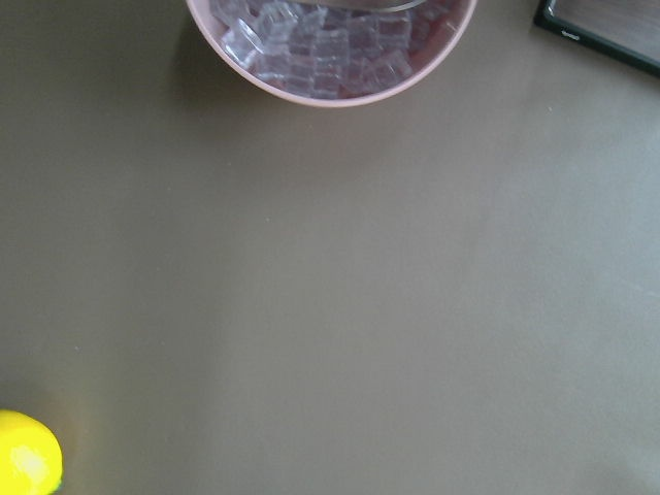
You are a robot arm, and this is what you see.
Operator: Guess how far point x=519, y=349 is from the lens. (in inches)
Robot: The camera is 17.1 inches from point x=519, y=349.
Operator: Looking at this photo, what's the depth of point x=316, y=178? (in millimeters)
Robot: 408 millimeters from the camera.
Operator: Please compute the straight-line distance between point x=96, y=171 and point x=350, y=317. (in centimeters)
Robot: Looks like 24.5 centimeters.
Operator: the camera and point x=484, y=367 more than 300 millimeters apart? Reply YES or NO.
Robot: YES
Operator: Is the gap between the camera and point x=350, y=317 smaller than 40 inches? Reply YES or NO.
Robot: YES
